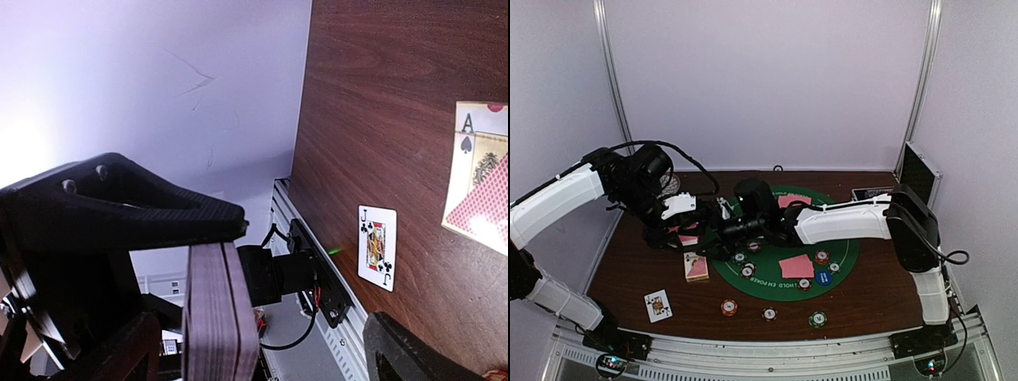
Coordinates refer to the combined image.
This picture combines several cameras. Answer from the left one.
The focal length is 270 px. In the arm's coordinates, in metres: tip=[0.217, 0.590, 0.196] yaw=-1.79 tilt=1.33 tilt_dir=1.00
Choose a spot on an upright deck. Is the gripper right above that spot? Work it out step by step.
Upright deck: pixel (218, 314)
Going straight down, the gripper lands at: (496, 256)
Offset right in the picture ≈ 0.031 m (measured in the arm's xy plane; from this camera angle, the point appears left of the landing spot)
Offset up in the picture ≈ 0.030 m (measured in the arm's xy plane; from this camera angle, the point appears below the landing spot)
Picture right, in the arm's axes = (cos(yaw), sin(yaw)) = (cos(-1.79), sin(-1.79)) = (-0.217, -0.976)
Picture up, in the arm's axes = (-sin(yaw), cos(yaw)) = (0.976, -0.217)
Move = offset right × picture right + offset up × picture up = 0.031 × (-0.217, -0.976) + 0.030 × (0.976, -0.217) = (0.023, -0.037) m
Goal = tip + move = (0.217, 0.590) + (0.023, -0.037) = (0.240, 0.553) m
Length of the move = √(0.023² + (-0.037)²) = 0.044 m
Lined up (within 0.02 m)? 0.044 ≥ 0.02, so no
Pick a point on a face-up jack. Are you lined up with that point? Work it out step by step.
Face-up jack: pixel (377, 247)
Going straight down, the gripper lands at: (496, 256)
Offset right in the picture ≈ -0.143 m
Offset up in the picture ≈ -0.028 m (measured in the arm's xy plane; from this camera angle, the point appears above the landing spot)
Picture right, in the arm's axes = (cos(yaw), sin(yaw)) = (cos(-1.79), sin(-1.79)) = (-0.217, -0.976)
Picture up, in the arm's axes = (-sin(yaw), cos(yaw)) = (0.976, -0.217)
Move = offset right × picture right + offset up × picture up = -0.143 × (-0.217, -0.976) + (-0.028) × (0.976, -0.217) = (0.004, 0.146) m
Goal = tip + move = (0.217, 0.590) + (0.004, 0.146) = (0.221, 0.736) m
Length of the move = √(0.004² + 0.146²) = 0.146 m
Lined up (within 0.02 m)? 0.146 ≥ 0.02, so no
